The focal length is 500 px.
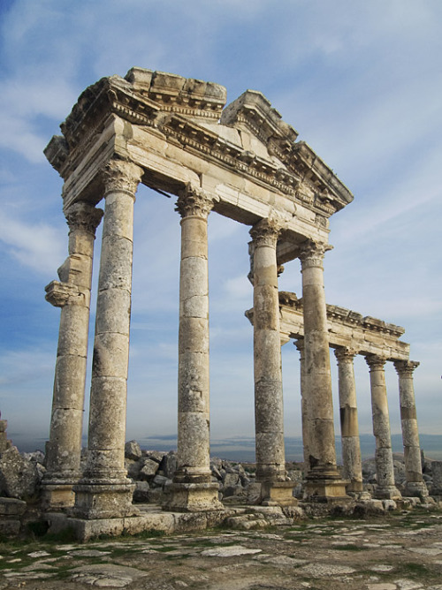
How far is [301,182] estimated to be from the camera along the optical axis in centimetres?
1661

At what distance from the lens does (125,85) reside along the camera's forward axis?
1184 cm

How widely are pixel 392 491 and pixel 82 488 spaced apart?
17.8 meters

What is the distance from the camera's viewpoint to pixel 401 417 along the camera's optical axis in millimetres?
26203

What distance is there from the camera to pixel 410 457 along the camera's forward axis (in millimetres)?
25281

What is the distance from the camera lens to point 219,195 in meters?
14.0

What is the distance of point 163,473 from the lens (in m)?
18.4

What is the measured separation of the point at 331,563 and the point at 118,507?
459 cm

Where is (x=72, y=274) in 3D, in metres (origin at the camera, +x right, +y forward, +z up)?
(-4.00, 13.35, 0.56)

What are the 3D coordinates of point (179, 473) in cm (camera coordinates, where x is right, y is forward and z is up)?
(-92, 1110, -400)

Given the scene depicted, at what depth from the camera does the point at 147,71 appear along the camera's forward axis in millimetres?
12352

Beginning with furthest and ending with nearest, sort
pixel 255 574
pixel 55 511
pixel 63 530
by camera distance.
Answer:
pixel 55 511 → pixel 63 530 → pixel 255 574

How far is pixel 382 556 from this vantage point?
6785mm

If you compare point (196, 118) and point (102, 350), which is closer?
point (102, 350)

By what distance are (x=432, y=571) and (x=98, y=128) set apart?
11.6 meters

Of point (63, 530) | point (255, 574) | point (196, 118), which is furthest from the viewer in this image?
point (196, 118)

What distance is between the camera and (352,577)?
5.45 m

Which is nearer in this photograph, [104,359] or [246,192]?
[104,359]

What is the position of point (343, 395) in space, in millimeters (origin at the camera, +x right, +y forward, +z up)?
(5717, 23219, -4685)

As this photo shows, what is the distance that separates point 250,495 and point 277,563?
6962mm

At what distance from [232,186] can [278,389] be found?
5909 mm

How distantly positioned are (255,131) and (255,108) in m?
0.70

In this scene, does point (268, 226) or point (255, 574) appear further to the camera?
point (268, 226)
